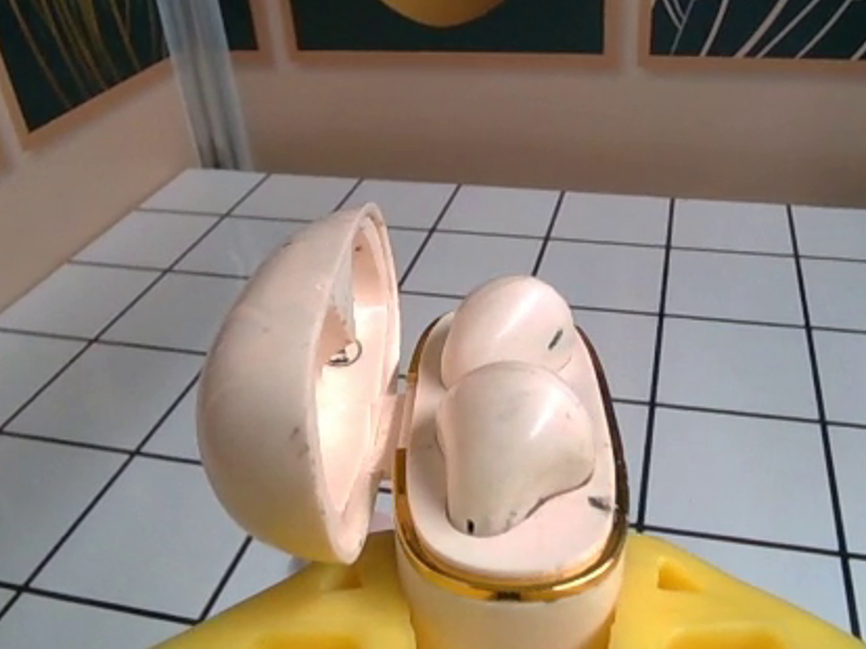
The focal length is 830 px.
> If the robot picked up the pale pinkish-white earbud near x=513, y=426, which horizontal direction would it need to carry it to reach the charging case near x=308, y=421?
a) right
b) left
b
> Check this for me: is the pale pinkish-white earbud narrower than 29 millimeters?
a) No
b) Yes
b
